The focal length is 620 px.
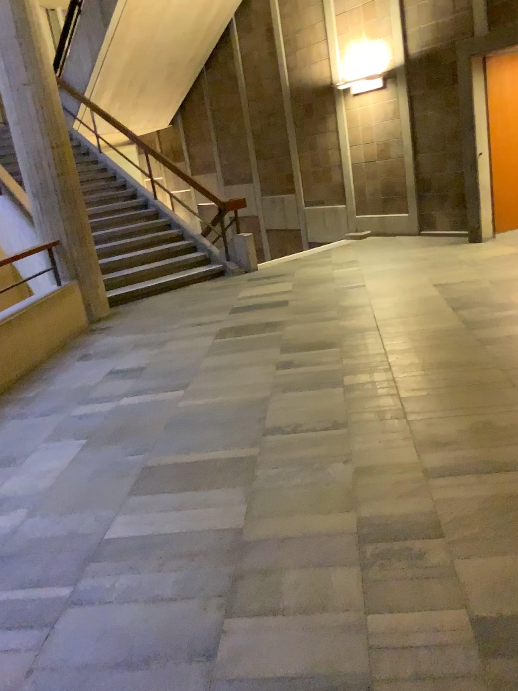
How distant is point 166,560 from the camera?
235 centimetres

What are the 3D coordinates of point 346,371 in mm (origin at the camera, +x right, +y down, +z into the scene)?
(560, 169, 3951)

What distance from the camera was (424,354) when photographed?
399 cm

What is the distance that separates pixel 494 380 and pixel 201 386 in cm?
182

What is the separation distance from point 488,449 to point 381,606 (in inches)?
42.1

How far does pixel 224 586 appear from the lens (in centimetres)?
215

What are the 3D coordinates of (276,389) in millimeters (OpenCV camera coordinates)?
(112, 274, 3860)

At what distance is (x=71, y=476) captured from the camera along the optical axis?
3.17m

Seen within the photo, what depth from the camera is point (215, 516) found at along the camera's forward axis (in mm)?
2588

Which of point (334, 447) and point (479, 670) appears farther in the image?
point (334, 447)

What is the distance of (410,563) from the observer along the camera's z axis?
2.11 meters

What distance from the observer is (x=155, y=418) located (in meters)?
3.73

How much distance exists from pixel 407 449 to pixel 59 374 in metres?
3.08

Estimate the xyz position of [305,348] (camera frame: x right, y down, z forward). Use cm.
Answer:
(34, 2, 453)

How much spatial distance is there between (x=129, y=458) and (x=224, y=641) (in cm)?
150

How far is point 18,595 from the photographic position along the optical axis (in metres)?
2.30

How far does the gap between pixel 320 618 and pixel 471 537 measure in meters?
0.63

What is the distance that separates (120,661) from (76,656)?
0.16 metres

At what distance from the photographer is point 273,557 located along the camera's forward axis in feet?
7.44
